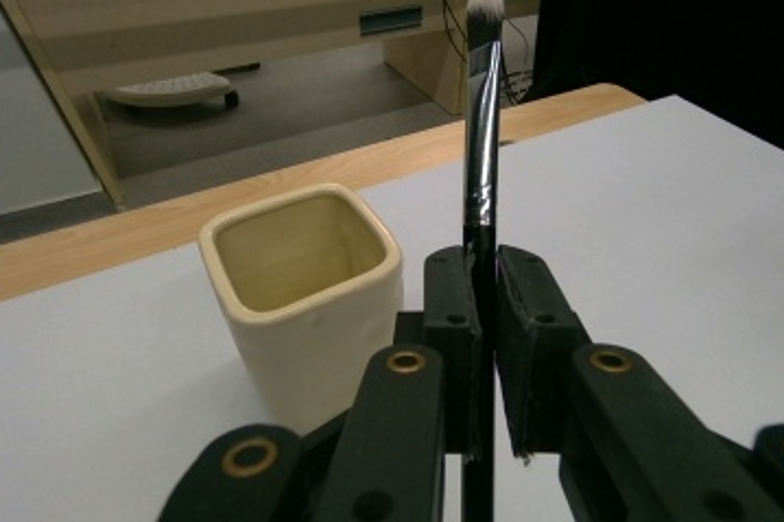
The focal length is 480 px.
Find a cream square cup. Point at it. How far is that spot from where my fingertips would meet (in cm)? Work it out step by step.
Where the fingertips would meet: at (473, 291), depth ≈ 11.4 cm
Cream square cup: at (298, 250), depth ≈ 27.1 cm
Ahead = object depth - fingertip depth = 27.1 - 11.4 = 15.7 cm
Right of the fingertips ≈ -8.6 cm
Down from the fingertips ≈ -1.3 cm
Total distance = sqrt(ahead^2 + right^2 + down^2) = sqrt(15.7^2 + (-8.6)^2 + (-1.3)^2) = 17.9 cm
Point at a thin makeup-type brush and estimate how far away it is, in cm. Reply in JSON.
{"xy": [479, 79], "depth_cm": 9.6}
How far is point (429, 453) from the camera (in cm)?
5.4
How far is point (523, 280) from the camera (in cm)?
9.0
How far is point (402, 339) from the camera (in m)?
0.086
